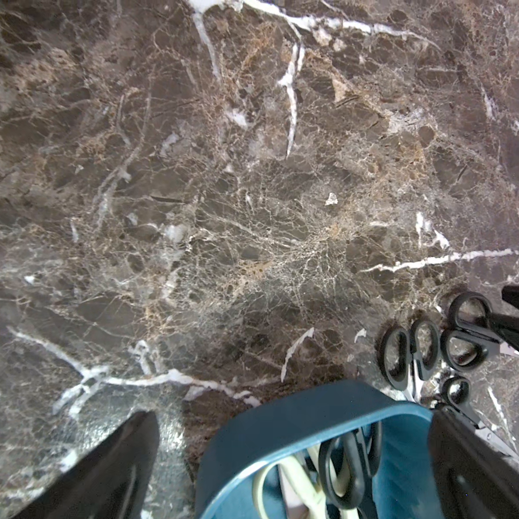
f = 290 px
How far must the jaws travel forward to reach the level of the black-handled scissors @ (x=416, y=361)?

About 125 mm

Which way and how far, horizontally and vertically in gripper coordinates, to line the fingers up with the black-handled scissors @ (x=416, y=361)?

Right by 106 mm, down by 96 mm

